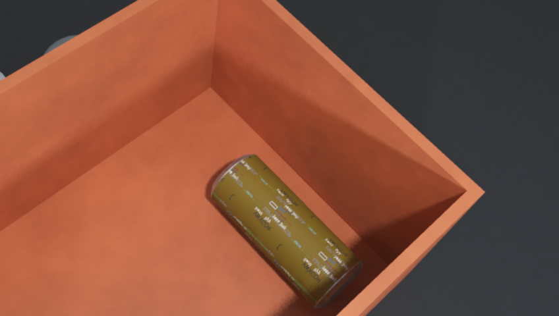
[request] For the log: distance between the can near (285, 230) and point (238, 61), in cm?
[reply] 15.0
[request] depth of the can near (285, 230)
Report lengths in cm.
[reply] 54.6
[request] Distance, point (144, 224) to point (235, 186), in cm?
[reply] 9.0
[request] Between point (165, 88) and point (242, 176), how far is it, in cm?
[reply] 10.6
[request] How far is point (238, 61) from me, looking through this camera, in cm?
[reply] 58.6
